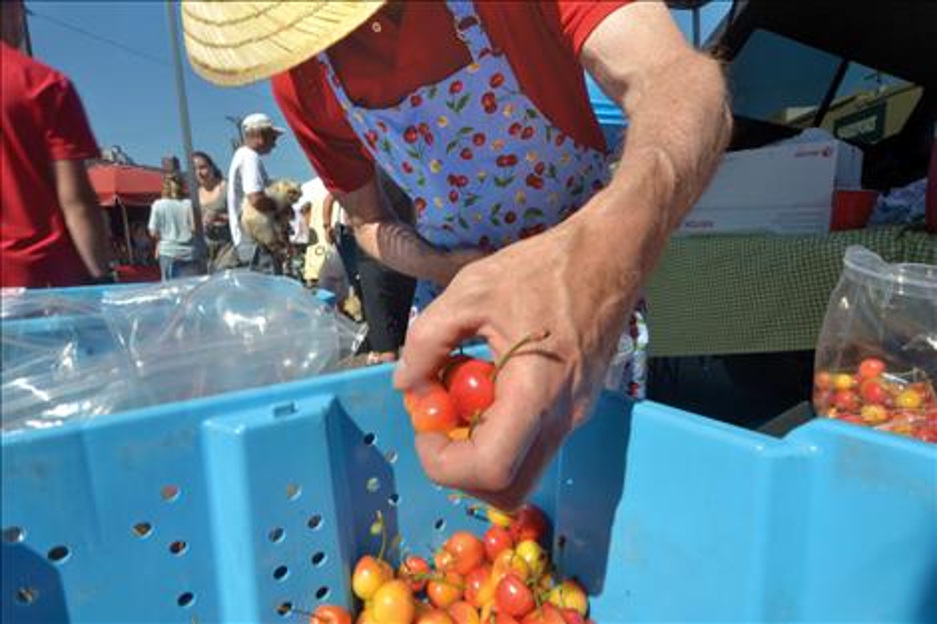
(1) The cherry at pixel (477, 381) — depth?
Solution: It's roughly 34.5 cm from the lens.
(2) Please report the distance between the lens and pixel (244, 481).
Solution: It's 40.9 cm away.
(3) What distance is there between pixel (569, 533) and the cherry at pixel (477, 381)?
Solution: I get 18.7 cm.
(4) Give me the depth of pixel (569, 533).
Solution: It's 49.2 cm away.
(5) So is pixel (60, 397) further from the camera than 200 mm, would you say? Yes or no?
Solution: yes
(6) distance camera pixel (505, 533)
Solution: About 51.7 cm.
